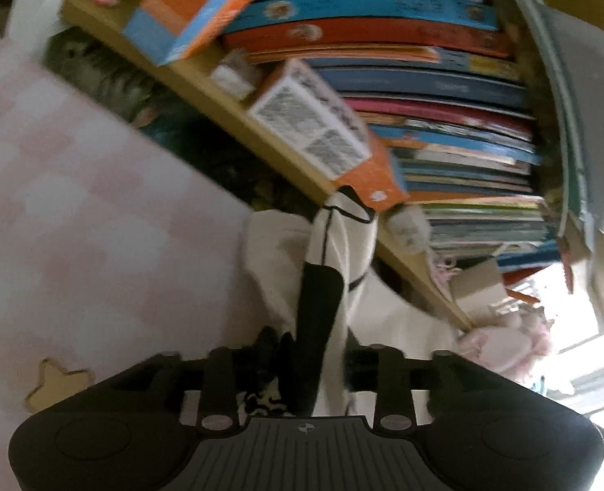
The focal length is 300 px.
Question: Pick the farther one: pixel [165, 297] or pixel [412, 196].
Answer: pixel [412, 196]

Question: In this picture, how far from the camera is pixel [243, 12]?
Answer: about 17.3 centimeters

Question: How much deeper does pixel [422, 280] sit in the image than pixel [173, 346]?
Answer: about 18.1 centimeters

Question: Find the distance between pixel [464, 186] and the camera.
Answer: about 29.8 centimeters

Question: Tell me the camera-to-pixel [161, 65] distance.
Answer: about 14.7 centimeters

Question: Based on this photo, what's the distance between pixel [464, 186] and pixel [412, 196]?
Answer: about 6.4 centimeters

